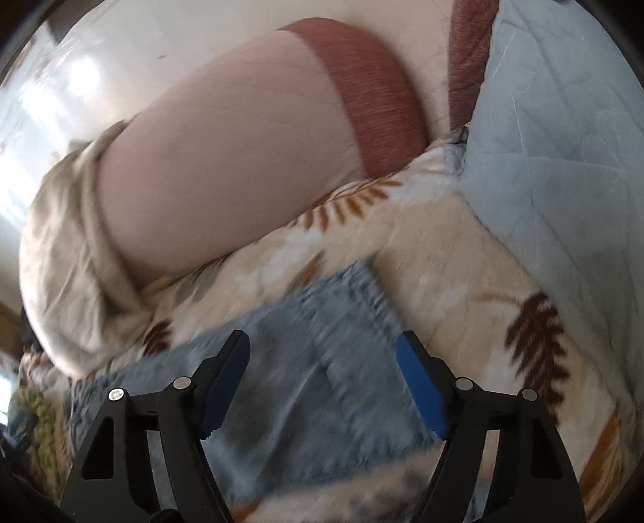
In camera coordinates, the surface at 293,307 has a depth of 220 millimeters.
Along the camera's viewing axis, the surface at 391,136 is 252 millimeters out.
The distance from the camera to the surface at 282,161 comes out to 250 millimeters.
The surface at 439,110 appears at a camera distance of 243 millimeters.
